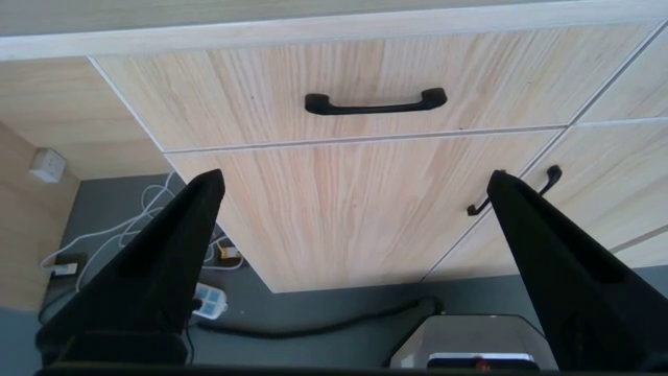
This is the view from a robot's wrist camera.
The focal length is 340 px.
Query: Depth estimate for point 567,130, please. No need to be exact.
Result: 39 cm
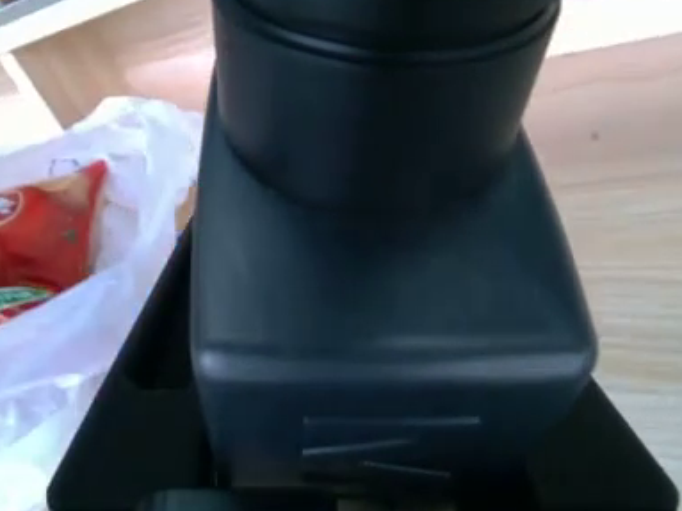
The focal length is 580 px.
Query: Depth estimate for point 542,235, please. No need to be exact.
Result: 7 cm
